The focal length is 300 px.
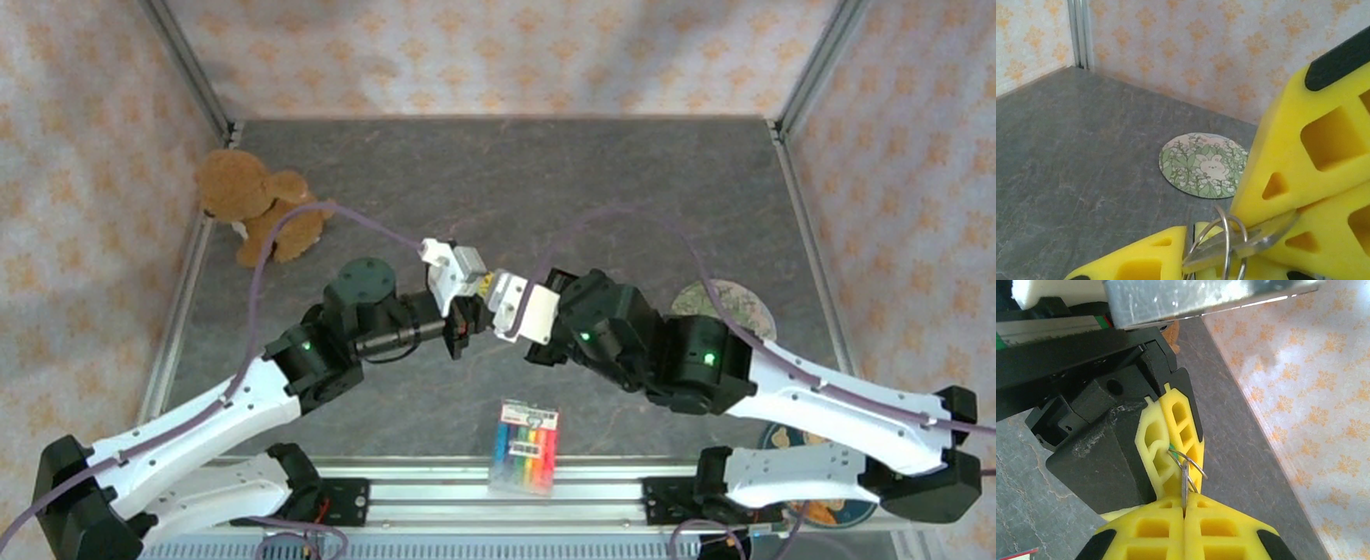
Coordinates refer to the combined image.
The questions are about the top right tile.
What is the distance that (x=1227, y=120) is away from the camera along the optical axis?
0.687 metres

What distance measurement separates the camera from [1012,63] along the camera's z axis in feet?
2.273

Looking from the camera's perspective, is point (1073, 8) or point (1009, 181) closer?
point (1009, 181)

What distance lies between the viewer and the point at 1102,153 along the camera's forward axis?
557mm

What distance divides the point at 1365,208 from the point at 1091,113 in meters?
0.642

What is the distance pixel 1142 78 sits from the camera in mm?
841

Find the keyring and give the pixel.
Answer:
[1215, 249]

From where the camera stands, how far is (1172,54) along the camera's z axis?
76.0 cm

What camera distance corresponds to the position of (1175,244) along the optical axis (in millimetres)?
78

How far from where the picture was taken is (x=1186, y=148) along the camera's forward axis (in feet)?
1.922

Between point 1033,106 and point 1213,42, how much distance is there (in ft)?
1.418

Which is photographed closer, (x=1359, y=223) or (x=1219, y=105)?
(x=1359, y=223)

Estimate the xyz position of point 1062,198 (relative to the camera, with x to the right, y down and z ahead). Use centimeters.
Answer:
(-18.5, 9.0, 46.6)

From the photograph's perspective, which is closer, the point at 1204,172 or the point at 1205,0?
the point at 1204,172

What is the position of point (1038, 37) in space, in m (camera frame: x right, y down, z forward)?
(-0.356, -0.253, 0.730)

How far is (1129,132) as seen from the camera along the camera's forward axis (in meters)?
0.614

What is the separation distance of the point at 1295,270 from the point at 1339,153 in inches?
1.06
